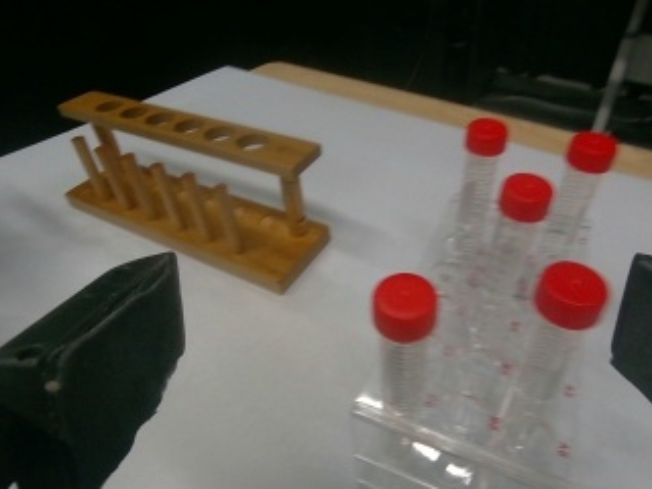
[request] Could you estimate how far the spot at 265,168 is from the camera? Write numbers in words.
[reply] twenty-nine centimetres
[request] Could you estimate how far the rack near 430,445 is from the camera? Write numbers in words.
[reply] sixteen centimetres
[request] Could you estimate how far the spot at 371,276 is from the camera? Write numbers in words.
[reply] thirty-two centimetres
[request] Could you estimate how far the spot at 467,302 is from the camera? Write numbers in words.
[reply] twenty-one centimetres
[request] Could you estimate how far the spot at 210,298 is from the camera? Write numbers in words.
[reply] thirty-two centimetres
